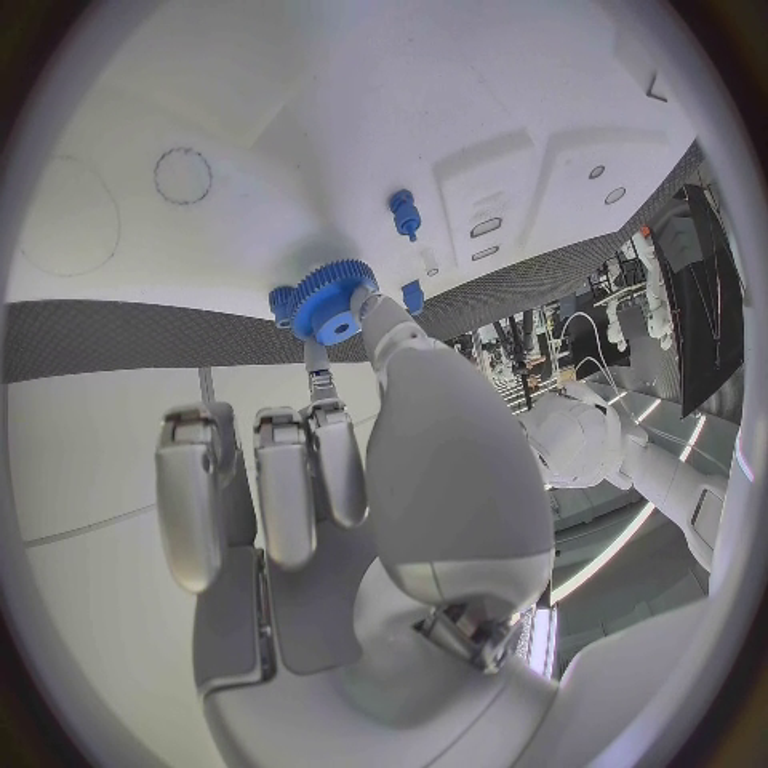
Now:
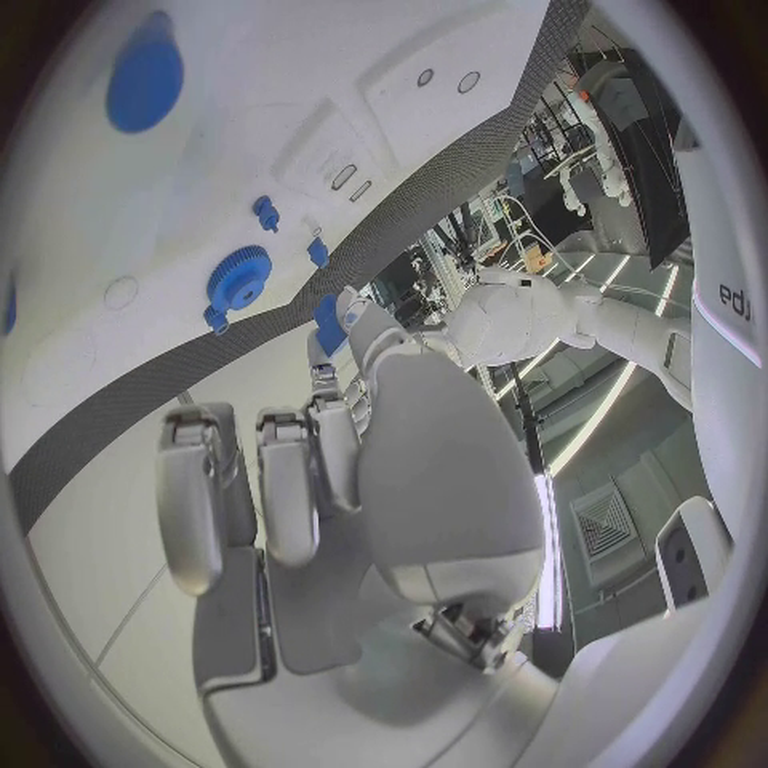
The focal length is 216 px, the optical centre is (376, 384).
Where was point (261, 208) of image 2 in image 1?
[401, 204]
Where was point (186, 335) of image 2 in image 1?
[238, 306]
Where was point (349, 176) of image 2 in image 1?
[489, 230]
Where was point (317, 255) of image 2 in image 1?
[411, 298]
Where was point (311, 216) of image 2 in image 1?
[431, 253]
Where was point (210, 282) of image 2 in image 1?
[298, 257]
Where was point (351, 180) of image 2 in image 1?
[488, 235]
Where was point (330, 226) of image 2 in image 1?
[437, 274]
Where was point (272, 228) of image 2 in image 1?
[409, 234]
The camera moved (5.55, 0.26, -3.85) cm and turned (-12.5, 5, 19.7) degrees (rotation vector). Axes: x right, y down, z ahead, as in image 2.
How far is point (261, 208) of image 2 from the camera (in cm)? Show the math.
Same point in image 1: (401, 204)
Lens distortion: too large to triangulate
Estimated depth ~ 11.7 cm
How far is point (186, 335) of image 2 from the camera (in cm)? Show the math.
Same point in image 1: (238, 306)
Lens distortion: too large to triangulate
Estimated depth ~ 16.5 cm
